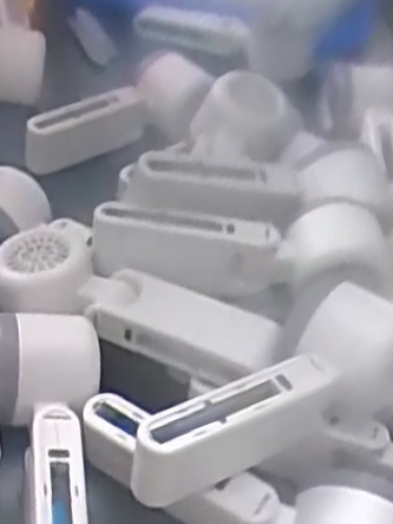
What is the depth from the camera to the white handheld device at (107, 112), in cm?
67.5
